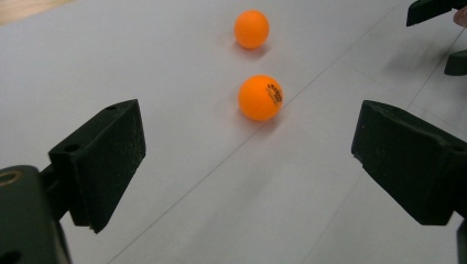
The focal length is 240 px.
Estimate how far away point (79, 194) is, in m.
0.064
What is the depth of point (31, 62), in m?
0.246
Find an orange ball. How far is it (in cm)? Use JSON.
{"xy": [251, 24], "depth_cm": 25.3}
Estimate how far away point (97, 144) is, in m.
0.067
